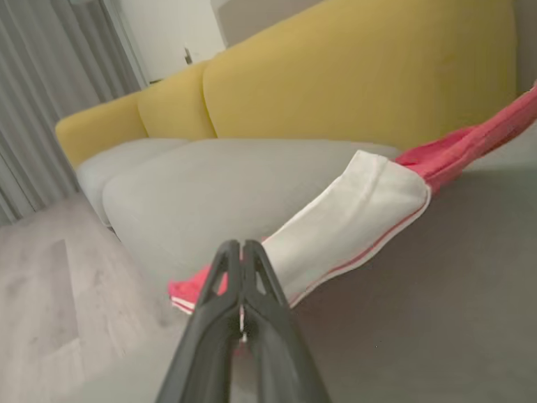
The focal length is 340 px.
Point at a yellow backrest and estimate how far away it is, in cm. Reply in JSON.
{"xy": [383, 70], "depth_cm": 72.3}
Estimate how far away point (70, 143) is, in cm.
242.0
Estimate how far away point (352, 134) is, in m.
0.870
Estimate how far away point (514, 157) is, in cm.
42.8
